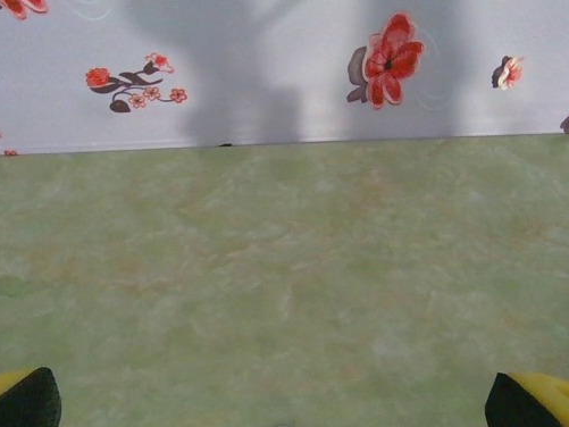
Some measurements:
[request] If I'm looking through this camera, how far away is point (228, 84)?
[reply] 54.6 cm
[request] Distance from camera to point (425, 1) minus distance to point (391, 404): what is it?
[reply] 12.9 cm
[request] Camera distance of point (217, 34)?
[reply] 50.2 cm
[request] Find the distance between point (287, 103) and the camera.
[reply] 57.3 cm
